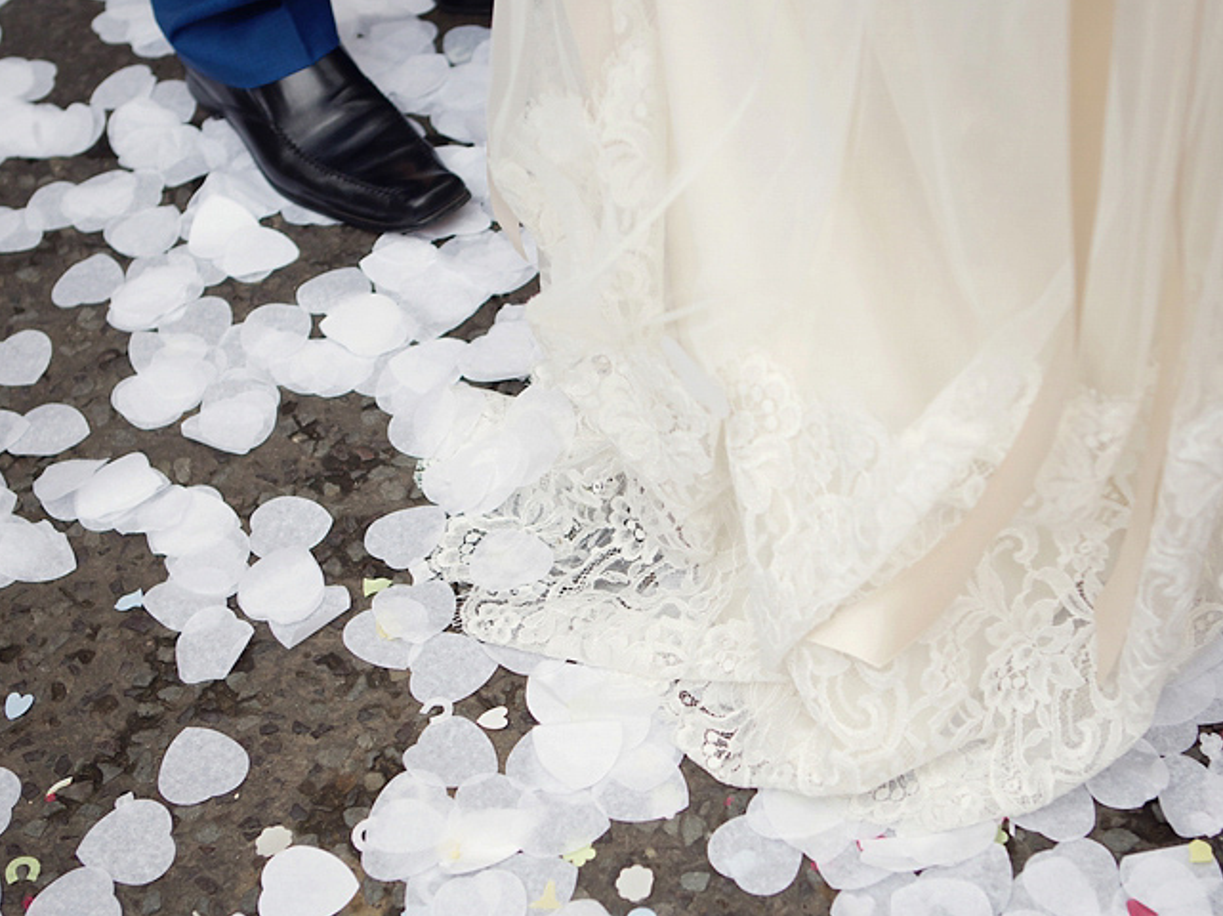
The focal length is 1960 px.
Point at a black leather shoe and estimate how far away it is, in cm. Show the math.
Pixel: (336, 144)
Endpoints: (184, 67), (455, 208)
Span in pixels = sqrt((455 - 184)^2 + (208 - 67)^2) = 305 px
True span: about 24.0 cm
Distance = focal length * true span / span in pixels = 1960 * 24.0 / 305 = 154.2 cm
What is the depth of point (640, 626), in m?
1.24
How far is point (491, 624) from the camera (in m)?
1.26
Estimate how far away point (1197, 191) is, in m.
1.00
